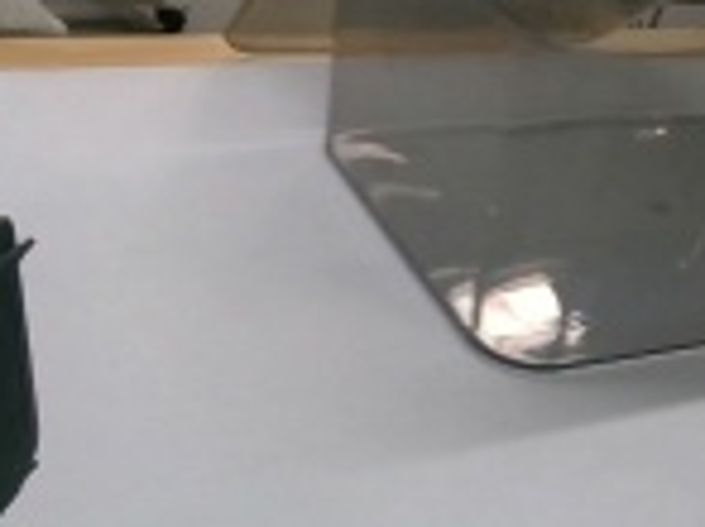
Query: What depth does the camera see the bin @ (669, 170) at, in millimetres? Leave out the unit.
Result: 274
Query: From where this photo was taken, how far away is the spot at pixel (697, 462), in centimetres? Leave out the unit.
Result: 27.3
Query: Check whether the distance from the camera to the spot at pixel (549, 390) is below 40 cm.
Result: Yes
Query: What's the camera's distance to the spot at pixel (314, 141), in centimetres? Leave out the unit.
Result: 41.7
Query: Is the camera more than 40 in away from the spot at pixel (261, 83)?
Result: No
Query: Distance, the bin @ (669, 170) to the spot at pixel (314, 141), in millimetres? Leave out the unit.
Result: 177
